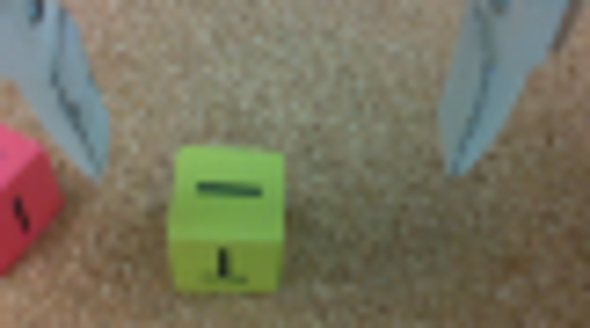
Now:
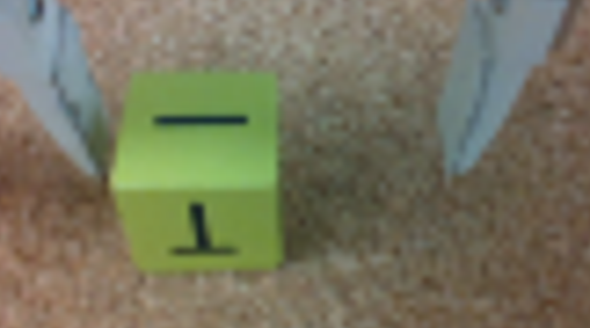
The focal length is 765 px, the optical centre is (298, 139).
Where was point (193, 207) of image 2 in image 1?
[220, 251]
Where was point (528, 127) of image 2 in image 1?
[465, 191]
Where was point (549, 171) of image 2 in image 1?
[478, 226]
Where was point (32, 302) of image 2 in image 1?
[99, 307]
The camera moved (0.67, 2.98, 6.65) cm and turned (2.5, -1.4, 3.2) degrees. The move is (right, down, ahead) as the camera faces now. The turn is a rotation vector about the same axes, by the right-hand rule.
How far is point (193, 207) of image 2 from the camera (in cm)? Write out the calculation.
Match in image 1: (220, 251)
Lens distortion: small
Without the rotation = (220, 251) rotated by (-2.5, 1.4, -3.2) degrees = (246, 289)
Disparity in y = 289 - 207 = 82 px
Pixels from centre = 289 - 139 = 150 px
Depth = (focal length * move down - pixels from centre * move ahead) / disparity = (765 * 2.98 - 150 * 6.65) / 82 = (2279.7 - 997.5) / 82 = 1282.2 / 82 = 15.6 cm
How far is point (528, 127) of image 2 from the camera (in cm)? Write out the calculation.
Match in image 1: (465, 191)
Lens distortion: small
Without the rotation = (465, 191) rotated by (-2.5, 1.4, -3.2) degrees = (489, 215)
Disparity in y = 215 - 127 = 88 px
Pixels from centre = 215 - 139 = 76 px
Depth = (focal length * move down - pixels from centre * move ahead) / disparity = (765 * 2.98 - 76 * 6.65) / 88 = (2279.7 - 505.4) / 88 = 1774.3 / 88 = 20.2 cm
